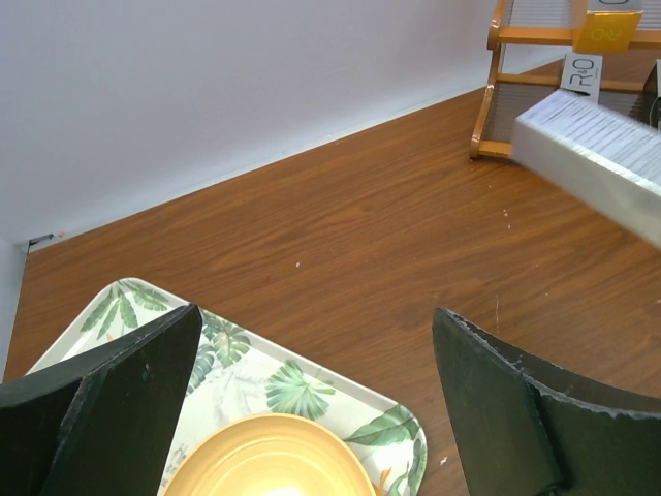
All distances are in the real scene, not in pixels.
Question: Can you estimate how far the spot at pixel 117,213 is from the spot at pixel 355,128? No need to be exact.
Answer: 408 millimetres.

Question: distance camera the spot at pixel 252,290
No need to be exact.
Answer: 502 millimetres.

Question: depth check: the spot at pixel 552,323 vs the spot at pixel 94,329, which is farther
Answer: The spot at pixel 94,329.

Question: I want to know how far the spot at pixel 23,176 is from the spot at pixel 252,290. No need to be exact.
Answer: 381 millimetres.

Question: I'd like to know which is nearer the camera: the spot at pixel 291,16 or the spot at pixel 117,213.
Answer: The spot at pixel 291,16.

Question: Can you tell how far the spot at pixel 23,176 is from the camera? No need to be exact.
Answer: 566 millimetres.

